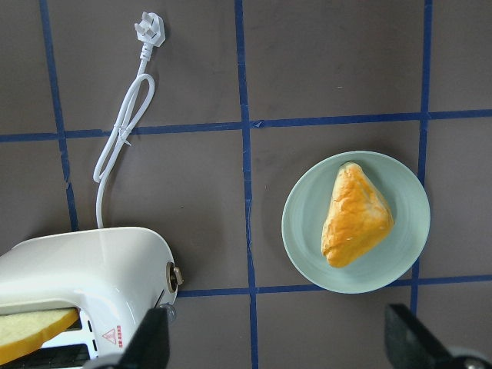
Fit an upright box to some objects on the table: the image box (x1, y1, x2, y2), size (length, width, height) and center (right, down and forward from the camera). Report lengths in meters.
1. white power cord: [93, 12, 165, 228]; [0.278, 0.041, 0.017]; [-0.156, -0.078, 0.463] m
2. light green plate: [281, 151, 430, 294]; [0.195, 0.192, 0.023]; [0.148, 0.053, 0.487] m

